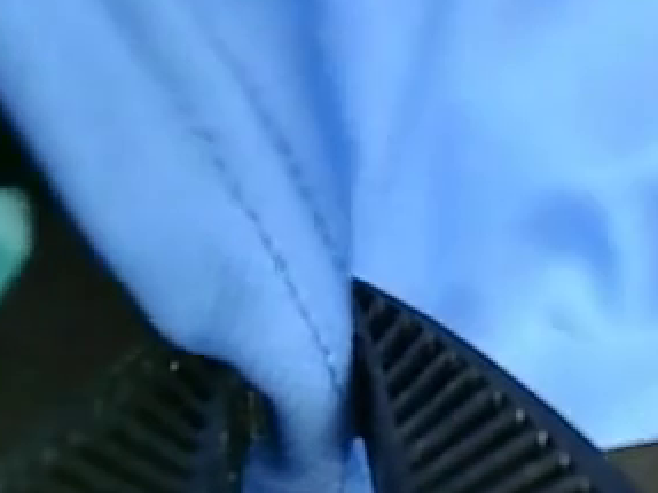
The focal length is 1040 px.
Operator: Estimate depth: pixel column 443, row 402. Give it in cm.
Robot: 10.6 centimeters
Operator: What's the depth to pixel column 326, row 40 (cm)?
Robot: 12.9 centimeters
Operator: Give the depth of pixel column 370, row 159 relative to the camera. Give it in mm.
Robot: 136 millimeters
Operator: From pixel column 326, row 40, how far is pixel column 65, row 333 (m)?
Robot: 0.062 meters
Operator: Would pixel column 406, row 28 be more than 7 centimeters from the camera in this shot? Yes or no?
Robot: yes
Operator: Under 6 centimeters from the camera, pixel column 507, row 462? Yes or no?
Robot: no
